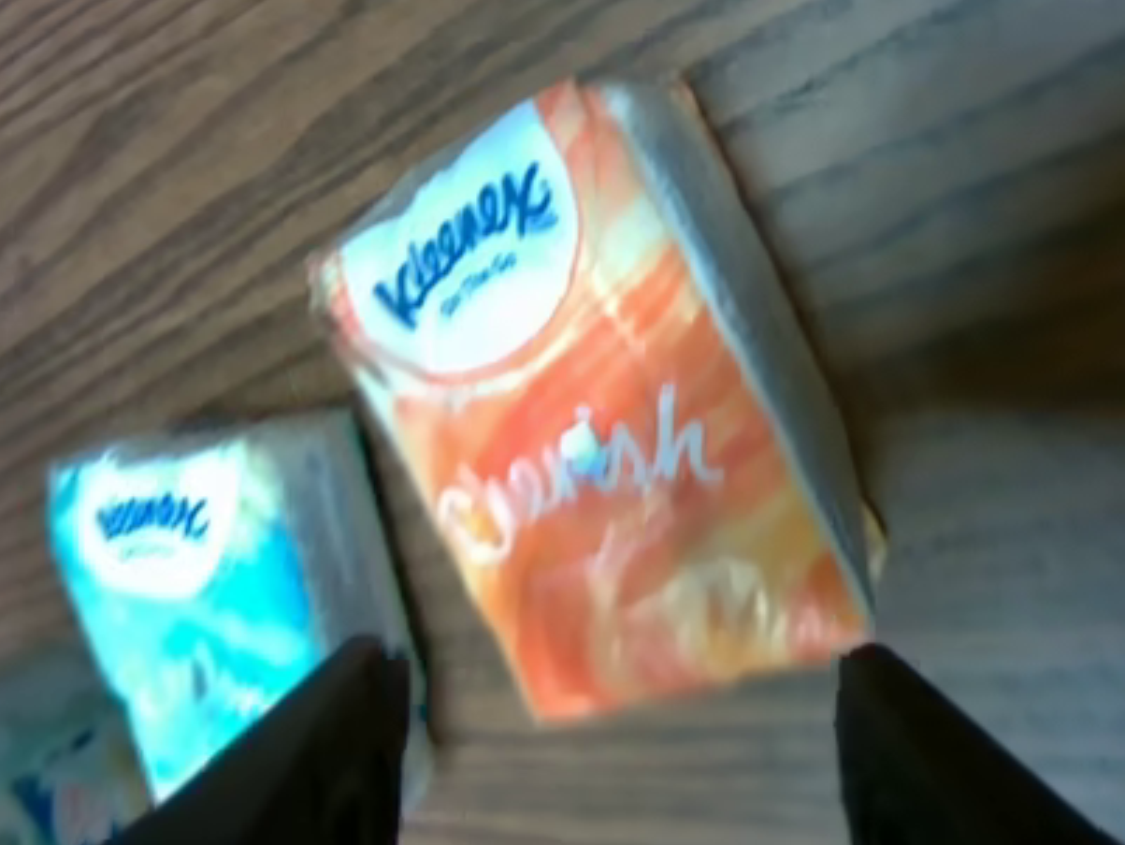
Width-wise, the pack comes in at 5.5 centimetres.
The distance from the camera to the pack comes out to 10.8 centimetres.
